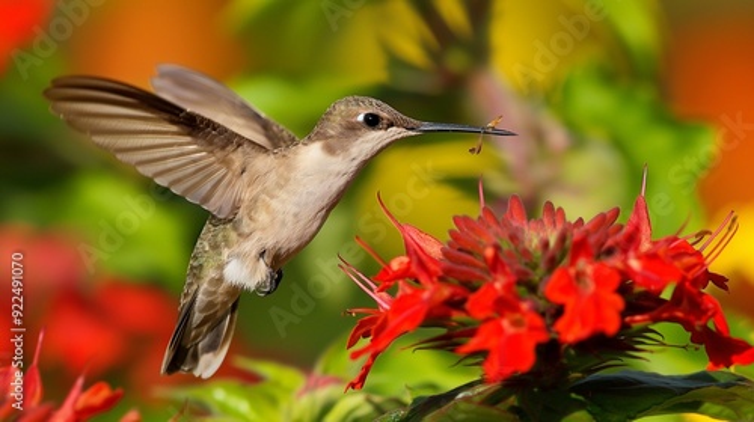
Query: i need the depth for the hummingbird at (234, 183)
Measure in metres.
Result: approximately 0.349 meters
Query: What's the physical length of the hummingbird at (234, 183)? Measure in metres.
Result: approximately 0.086 meters
